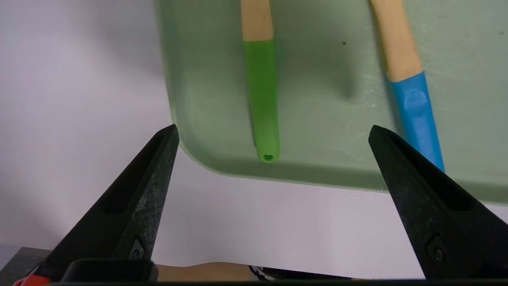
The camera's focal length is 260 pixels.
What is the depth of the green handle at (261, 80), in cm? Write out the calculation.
True size: about 1.6 cm
Edges: (246, 82), (276, 79)
Size in the image = sqrt((276 - 246)^2 + (82 - 79)^2) = 30 px
Depth = focal length * true size / size in the image = 260 * 1.6 / 30 = 13.9 cm
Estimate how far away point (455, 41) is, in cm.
12.1
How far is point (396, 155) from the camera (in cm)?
9.8
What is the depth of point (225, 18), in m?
0.126
